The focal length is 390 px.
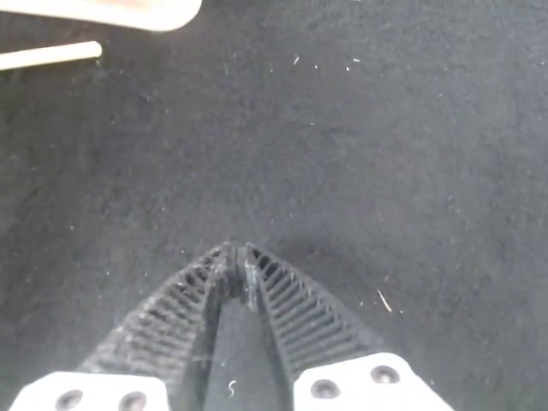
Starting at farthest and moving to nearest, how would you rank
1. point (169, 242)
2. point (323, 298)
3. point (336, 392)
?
1. point (169, 242)
2. point (323, 298)
3. point (336, 392)

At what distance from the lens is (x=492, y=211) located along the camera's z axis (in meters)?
0.160

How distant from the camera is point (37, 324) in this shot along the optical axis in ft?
0.458

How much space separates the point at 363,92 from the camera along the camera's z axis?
0.165m

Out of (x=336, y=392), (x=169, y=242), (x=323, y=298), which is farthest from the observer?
(x=169, y=242)

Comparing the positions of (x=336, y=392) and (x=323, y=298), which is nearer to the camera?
(x=336, y=392)

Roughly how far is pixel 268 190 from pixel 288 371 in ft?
0.270

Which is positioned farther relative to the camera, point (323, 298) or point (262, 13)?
point (262, 13)

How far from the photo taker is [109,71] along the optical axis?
159 mm

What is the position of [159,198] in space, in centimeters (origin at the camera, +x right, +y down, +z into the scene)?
(-4.2, -0.1, 15.1)

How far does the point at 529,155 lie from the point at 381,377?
0.134 meters

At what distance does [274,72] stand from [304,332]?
4.39 inches

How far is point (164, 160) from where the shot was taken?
0.154 metres

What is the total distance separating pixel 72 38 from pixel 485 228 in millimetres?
186

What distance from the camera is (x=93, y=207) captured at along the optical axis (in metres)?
0.148

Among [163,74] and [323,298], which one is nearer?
[323,298]

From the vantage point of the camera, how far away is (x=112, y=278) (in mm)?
144

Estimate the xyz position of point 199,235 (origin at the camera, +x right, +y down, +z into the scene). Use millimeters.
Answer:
(-27, 14, 149)

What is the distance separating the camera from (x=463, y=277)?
0.154 meters

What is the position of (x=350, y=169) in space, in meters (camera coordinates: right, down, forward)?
(0.033, -0.012, 0.159)

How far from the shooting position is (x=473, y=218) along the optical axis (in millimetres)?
159

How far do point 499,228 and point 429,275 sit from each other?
0.119 feet
